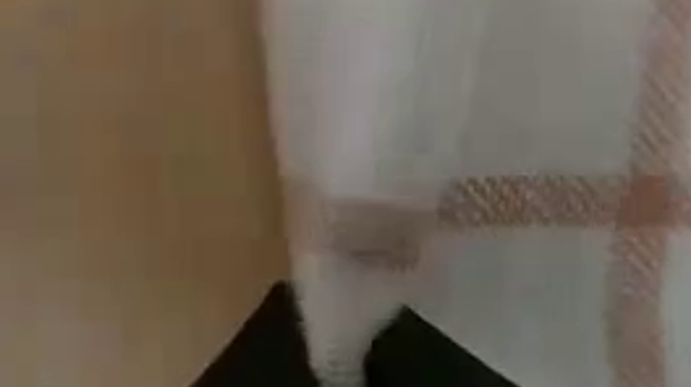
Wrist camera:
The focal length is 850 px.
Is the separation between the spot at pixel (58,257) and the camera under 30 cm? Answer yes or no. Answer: yes
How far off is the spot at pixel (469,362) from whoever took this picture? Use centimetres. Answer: approx. 8 cm
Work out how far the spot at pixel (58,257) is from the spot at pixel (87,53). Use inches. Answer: approx. 1 in
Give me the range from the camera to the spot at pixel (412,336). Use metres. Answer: approx. 0.09 m
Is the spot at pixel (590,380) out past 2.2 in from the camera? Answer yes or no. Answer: yes
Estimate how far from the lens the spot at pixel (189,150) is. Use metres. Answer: approx. 0.11 m
